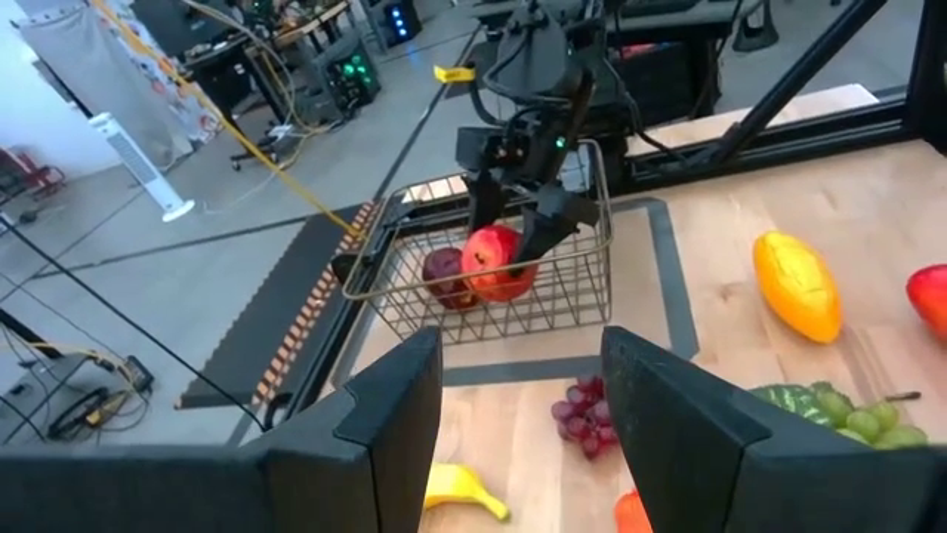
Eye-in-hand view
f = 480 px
From the camera's view, to reach the yellow curved banana at (455,486), which way must the red round toy apple at (925,287) travel horizontally?
[A] right
[B] left
B
Which vertical direction in the frame gets the yellow curved banana at (455,486) over to the red round toy apple at (925,287)?
[A] down
[B] up
B
Moving the gripper 40 cm ahead, are its fingertips carried past the yellow curved banana at (455,486)?
[A] No
[B] Yes
B
